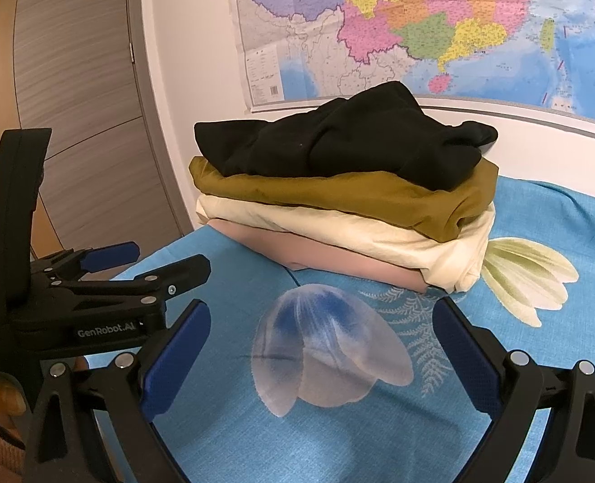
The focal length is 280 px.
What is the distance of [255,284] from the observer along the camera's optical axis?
308 millimetres

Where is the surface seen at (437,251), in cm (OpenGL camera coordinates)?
(12.3, -1.0, -22.4)

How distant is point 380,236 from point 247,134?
319 millimetres

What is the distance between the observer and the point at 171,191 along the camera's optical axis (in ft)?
4.323

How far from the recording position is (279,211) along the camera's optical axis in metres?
0.305

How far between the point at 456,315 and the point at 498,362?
1.08 inches

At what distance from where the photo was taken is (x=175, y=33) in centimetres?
80.3

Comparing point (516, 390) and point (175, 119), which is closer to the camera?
point (516, 390)

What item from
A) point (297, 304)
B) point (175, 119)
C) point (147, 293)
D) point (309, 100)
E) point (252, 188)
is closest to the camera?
point (147, 293)

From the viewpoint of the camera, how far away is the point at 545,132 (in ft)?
0.772

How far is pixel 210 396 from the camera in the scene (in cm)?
19.6

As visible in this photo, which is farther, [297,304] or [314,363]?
[297,304]

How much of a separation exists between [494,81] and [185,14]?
1.012m

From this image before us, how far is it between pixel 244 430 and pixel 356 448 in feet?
0.264

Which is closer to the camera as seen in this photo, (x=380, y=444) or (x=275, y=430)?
(x=380, y=444)

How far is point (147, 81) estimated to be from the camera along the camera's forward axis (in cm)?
104.6

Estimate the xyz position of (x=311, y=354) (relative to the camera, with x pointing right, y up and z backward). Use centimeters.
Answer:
(1.0, -9.4, -21.7)

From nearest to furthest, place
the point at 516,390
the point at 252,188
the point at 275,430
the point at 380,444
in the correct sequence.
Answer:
the point at 516,390 → the point at 380,444 → the point at 275,430 → the point at 252,188

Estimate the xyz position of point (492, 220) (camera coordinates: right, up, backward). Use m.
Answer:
(0.212, 0.021, -0.251)

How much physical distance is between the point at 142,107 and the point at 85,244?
2.301ft

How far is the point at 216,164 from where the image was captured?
430mm

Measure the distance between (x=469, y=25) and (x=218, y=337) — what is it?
0.485m

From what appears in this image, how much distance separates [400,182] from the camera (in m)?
0.229
